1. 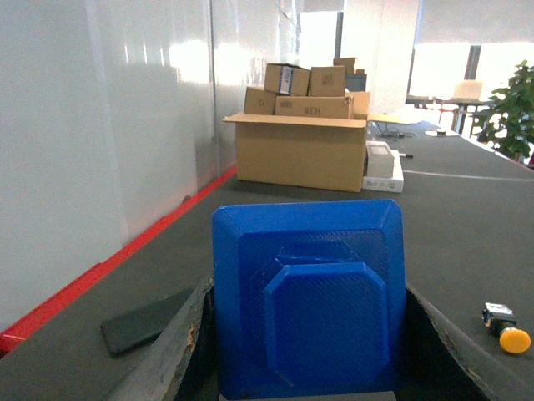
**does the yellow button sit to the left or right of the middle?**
right

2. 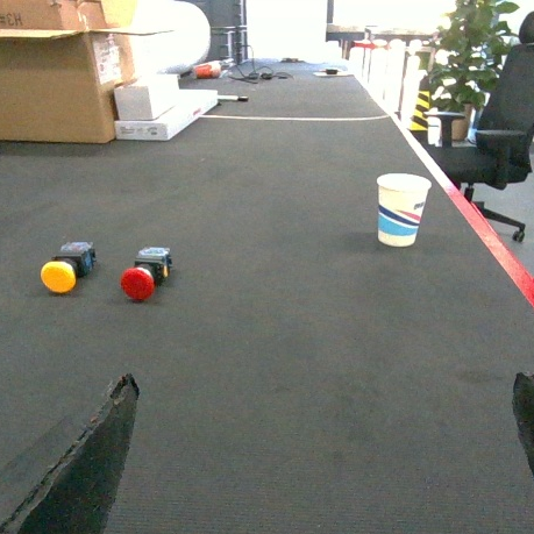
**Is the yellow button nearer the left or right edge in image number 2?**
left

